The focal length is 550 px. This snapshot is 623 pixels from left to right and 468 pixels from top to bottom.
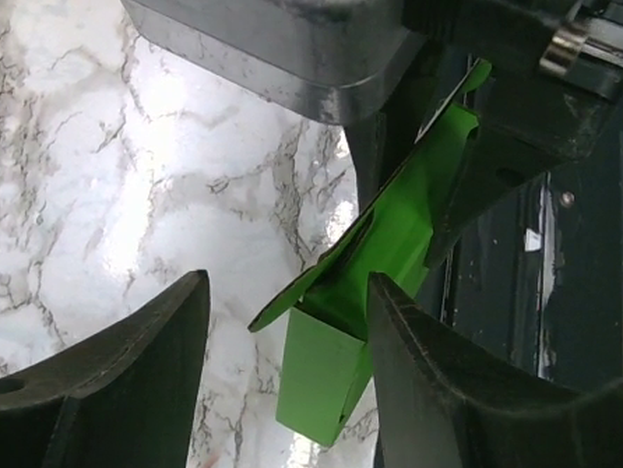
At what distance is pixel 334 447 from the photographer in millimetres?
310

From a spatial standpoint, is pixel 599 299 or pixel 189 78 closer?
pixel 189 78

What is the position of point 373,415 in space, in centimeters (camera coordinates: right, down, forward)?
(3.6, 10.5, 32.0)

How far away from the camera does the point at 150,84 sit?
1.105ft

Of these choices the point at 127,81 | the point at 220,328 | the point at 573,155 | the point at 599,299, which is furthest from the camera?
the point at 599,299

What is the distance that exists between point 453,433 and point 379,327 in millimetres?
62

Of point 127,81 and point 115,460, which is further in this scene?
point 127,81

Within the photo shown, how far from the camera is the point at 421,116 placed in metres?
0.179

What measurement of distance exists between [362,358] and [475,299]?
21.0 cm

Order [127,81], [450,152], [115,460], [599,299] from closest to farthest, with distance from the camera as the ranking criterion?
[115,460]
[450,152]
[127,81]
[599,299]

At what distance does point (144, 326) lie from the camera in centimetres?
10.3

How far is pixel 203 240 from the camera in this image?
12.63 inches

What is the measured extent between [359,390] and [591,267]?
0.839 ft

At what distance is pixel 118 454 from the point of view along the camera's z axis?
3.11 inches

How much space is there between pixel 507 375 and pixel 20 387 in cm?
6.7

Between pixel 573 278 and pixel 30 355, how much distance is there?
338 mm

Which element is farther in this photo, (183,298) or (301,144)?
(301,144)

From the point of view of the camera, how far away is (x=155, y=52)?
1.127ft

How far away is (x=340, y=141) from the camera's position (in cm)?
35.8

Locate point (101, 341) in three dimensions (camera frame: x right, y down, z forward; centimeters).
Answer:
(-3.6, 1.9, 9.5)

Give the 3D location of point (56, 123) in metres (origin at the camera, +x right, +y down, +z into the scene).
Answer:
(-0.150, -0.065, 0.317)

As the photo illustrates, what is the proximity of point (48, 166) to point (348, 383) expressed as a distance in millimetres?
228

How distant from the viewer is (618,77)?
0.310 ft
